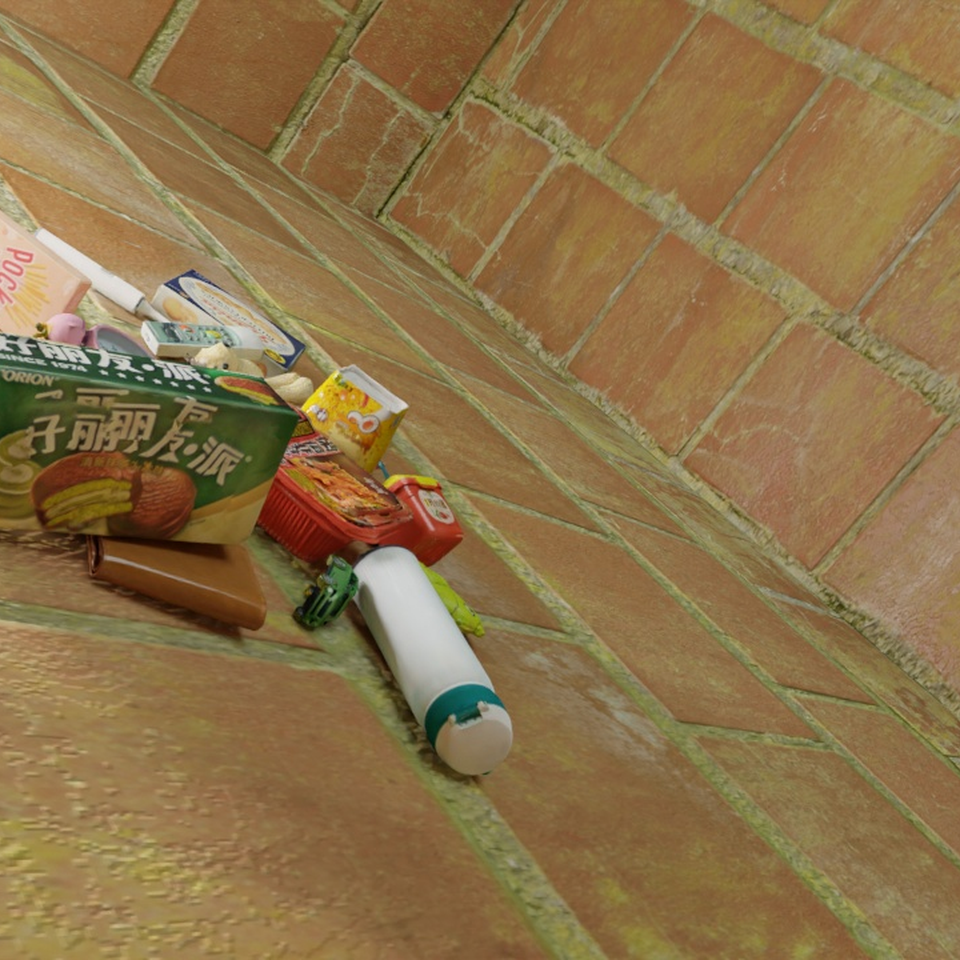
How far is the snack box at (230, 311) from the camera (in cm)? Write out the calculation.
Edges: (163, 283), (294, 365)
Real size ≈ 19.1 cm
Size in pixels = √((294 - 163)² + (365 - 283)²) = 155 px
Focal length ≈ 1220 px
Distance from the camera = focal length × real size / size in pixels = 1220 × 19.1 / 155 = 150.3 cm
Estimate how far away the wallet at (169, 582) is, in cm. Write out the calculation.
Edges: (88, 550), (264, 595)
Real size ≈ 13.2 cm
Size in pixels = √((264 - 88)² + (595 - 550)²) = 182 px
Distance from the camera = focal length × real size / size in pixels = 1220 × 13.2 / 182 = 88.5 cm
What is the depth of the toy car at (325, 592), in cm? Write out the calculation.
Edges: (350, 563), (303, 627)
Real size ≈ 6.5 cm
Size in pixels = √((350 - 303)² + (627 - 563)²) = 79 px
Distance from the camera = focal length × real size / size in pixels = 1220 × 6.5 / 79 = 100.4 cm
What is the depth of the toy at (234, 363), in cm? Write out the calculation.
Edges: (199, 350), (310, 395)
Real size ≈ 13.2 cm
Size in pixels = √((310 - 199)² + (395 - 350)²) = 120 px
Distance from the camera = focal length × real size / size in pixels = 1220 × 13.2 / 120 = 134.2 cm
